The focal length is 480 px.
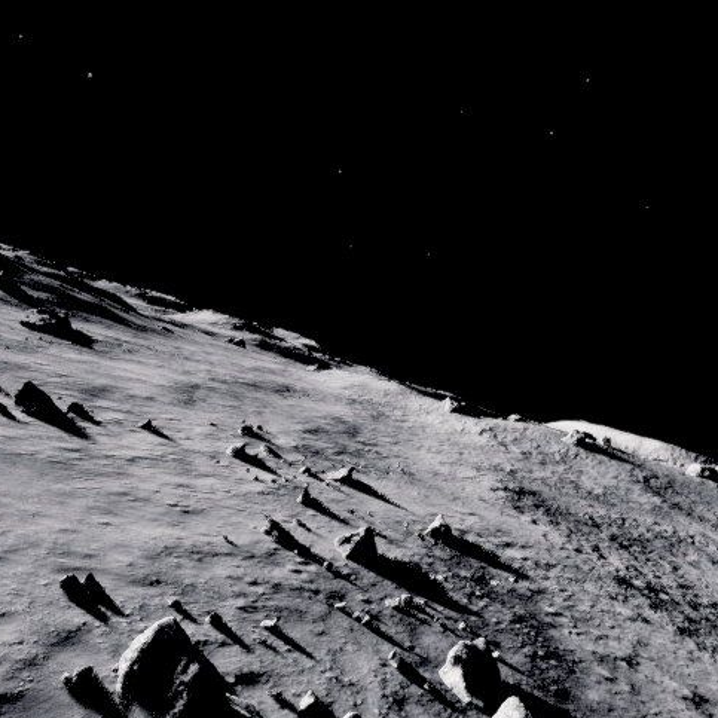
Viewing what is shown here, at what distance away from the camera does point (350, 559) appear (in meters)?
16.5

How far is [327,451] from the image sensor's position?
1473 inches

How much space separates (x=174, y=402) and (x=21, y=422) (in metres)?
18.7

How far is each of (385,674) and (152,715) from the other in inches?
237

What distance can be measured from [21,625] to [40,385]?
26.4 metres

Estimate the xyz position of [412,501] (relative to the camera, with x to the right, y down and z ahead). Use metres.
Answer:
(3.31, 9.23, 29.70)

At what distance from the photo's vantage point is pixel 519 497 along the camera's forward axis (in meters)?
45.3

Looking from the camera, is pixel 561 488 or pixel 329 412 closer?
pixel 561 488

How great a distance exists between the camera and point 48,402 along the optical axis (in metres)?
21.9

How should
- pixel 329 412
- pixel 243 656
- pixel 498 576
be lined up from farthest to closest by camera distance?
pixel 329 412 > pixel 498 576 > pixel 243 656

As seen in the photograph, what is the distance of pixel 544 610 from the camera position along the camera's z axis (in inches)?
739

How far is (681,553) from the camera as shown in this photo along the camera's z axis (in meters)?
44.4

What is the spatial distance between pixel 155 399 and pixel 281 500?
2023cm

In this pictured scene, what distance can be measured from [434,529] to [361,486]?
686 centimetres

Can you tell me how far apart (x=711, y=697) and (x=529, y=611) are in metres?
5.91

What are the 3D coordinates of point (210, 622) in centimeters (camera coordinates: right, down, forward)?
(-295, 526, 875)

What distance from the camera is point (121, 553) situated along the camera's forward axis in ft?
33.7

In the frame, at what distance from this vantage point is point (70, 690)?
563cm

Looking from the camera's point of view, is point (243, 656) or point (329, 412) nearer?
point (243, 656)

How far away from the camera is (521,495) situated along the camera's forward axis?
152ft

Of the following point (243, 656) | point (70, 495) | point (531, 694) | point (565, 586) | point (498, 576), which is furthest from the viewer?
point (565, 586)

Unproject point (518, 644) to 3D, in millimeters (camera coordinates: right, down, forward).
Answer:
(4956, 9046, 14597)

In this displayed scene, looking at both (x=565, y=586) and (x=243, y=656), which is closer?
(x=243, y=656)
